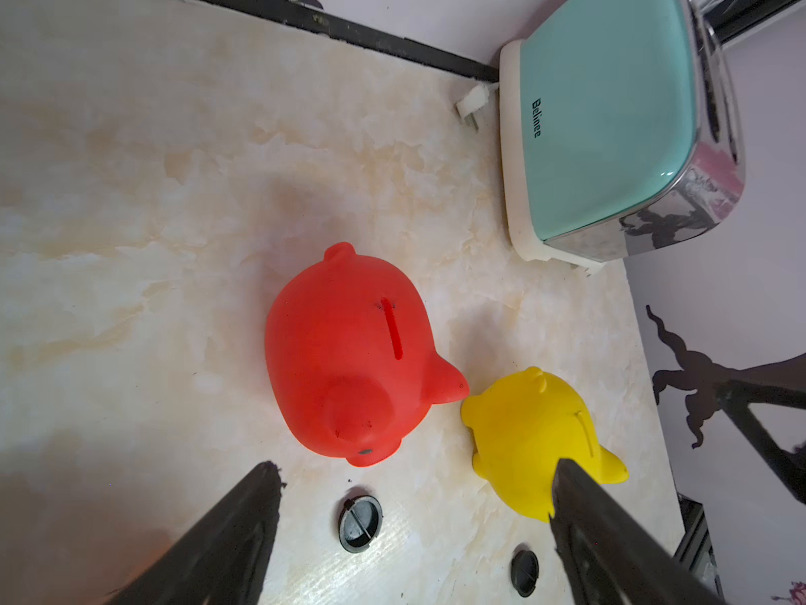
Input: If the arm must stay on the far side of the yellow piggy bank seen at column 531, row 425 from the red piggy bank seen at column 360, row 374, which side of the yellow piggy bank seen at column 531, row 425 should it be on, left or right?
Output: right
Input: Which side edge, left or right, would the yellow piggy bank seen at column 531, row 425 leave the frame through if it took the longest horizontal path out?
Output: left
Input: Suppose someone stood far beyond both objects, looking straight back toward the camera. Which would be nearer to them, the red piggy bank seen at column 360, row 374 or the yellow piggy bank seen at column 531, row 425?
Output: the yellow piggy bank
